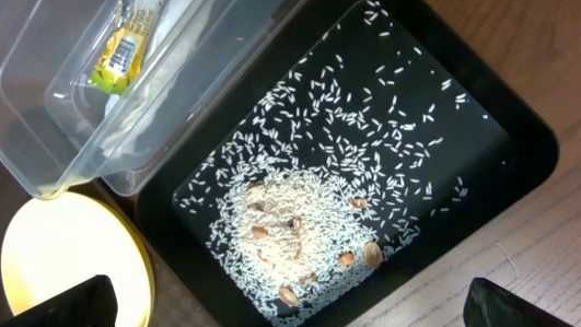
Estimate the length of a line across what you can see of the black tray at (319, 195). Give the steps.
Actual size ≈ 29.4 cm
Edges: (206, 308), (469, 48)
Size in pixels = sqrt((469 - 206)^2 + (308 - 48)^2) = 370 px
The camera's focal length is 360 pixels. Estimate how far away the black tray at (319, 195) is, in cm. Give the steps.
Distance from the camera = focal length * actual size / size in pixels = 360 * 29.4 / 370 = 28.6 cm
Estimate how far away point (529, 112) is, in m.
0.223
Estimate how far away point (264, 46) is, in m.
0.282
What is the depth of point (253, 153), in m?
0.302
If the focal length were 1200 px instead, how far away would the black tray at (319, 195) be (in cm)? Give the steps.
Distance from the camera = focal length * actual size / size in pixels = 1200 * 29.4 / 370 = 95.4 cm
